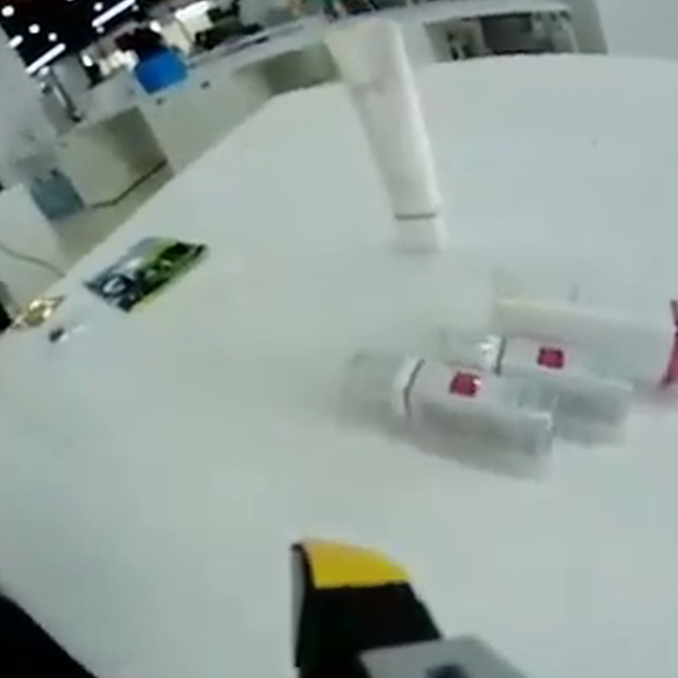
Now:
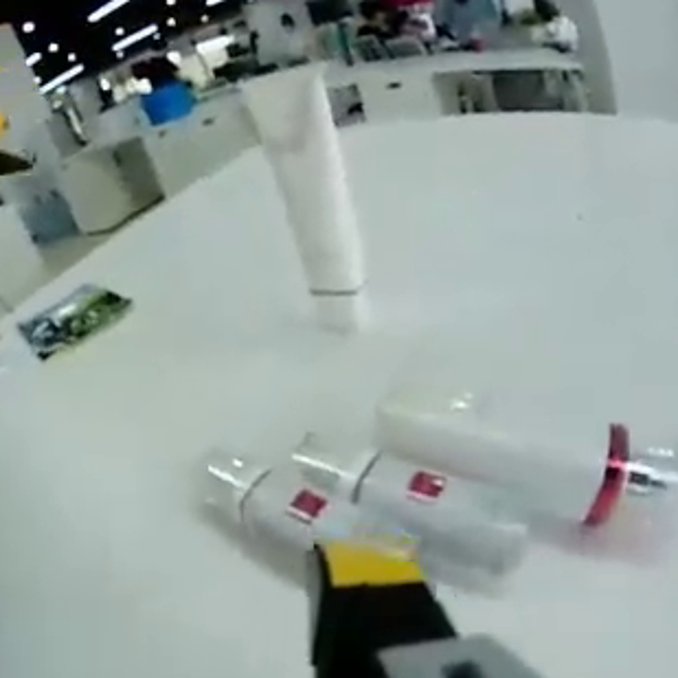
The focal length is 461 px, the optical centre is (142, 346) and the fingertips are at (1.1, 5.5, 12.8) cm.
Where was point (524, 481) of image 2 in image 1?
[617, 350]
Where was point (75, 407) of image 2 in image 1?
[178, 346]
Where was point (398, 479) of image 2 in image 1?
[528, 355]
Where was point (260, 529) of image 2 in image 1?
[427, 412]
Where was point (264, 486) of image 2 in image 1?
[422, 374]
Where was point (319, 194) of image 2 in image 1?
[399, 127]
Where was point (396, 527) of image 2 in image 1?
[536, 393]
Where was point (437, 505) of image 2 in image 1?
[561, 373]
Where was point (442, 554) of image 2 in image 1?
[573, 411]
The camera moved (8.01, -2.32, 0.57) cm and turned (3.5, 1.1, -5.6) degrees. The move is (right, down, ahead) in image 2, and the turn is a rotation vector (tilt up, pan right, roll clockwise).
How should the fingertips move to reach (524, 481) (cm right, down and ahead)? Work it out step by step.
Match in image 1: (617, 350)
Lens distortion: too large to triangulate
Estimated depth ≈ 12.8 cm
Right of the camera ≈ 15.0 cm
Down from the camera ≈ 5.3 cm
From the fingertips = (right, down, depth) - fingertips = (15.0, 5.3, 12.8) - (1.1, 5.5, 12.8) = (13.9, -0.2, 0.0) cm
Between the fingers? no
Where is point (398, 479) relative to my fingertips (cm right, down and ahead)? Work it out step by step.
Match in image 1: (528, 355)
Lens distortion: too large to triangulate
Estimated depth ≈ 16.7 cm
Right of the camera ≈ 10.8 cm
Down from the camera ≈ 5.6 cm
From the fingertips = (right, down, depth) - fingertips = (10.8, 5.6, 16.7) - (1.1, 5.5, 12.8) = (9.7, 0.1, 3.9) cm
Between the fingers? no
